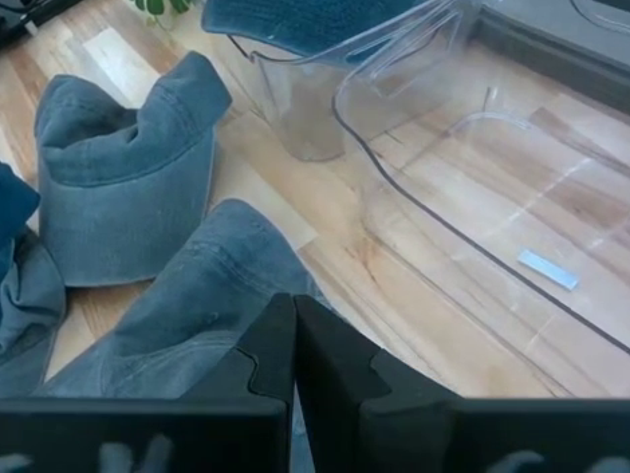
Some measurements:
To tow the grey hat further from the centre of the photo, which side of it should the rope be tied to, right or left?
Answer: Left
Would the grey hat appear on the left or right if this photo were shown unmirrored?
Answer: Left
